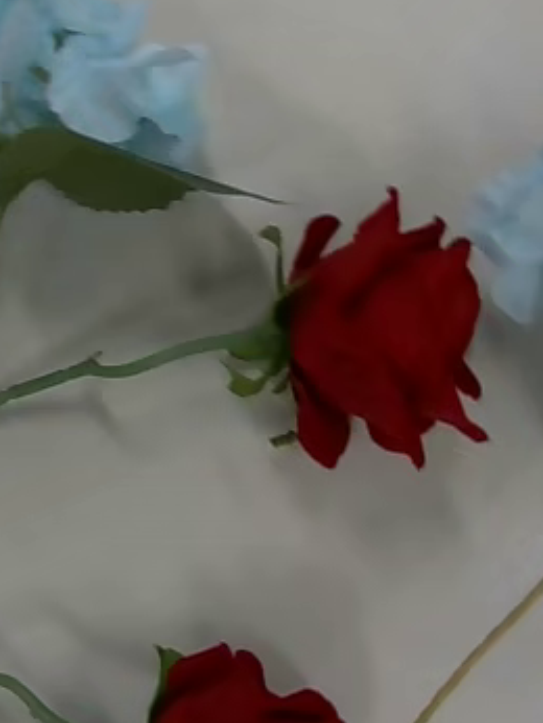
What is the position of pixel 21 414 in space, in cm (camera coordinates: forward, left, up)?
(32.5, 10.0, -2.1)

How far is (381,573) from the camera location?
298 mm

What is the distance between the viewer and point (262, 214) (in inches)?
12.72

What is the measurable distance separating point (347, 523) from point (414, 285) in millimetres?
101

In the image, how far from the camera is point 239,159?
32.7 cm

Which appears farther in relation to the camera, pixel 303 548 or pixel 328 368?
pixel 303 548

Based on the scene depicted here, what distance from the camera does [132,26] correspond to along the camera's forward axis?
0.936ft

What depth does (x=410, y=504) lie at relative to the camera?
30.0cm

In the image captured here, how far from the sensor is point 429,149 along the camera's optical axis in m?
0.317

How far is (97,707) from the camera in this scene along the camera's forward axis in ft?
1.000

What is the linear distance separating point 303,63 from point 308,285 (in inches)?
4.85

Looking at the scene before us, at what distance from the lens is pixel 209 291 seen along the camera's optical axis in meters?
0.321

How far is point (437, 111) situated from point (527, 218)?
0.104m

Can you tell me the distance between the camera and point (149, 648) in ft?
1.002

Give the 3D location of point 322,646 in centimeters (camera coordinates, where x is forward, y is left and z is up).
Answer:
(29.7, -1.8, -10.2)

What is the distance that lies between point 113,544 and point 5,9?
197 mm

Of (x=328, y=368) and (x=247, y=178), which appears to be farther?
(x=247, y=178)

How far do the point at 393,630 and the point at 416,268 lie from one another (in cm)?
13.1

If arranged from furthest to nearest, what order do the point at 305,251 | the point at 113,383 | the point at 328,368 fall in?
the point at 113,383 > the point at 305,251 > the point at 328,368

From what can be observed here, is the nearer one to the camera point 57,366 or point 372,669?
point 372,669

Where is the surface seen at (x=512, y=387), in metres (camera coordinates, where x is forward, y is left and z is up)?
(0.301, -0.086, -0.009)

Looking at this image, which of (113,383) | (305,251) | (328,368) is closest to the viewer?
(328,368)

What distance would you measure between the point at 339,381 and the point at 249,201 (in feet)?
0.338
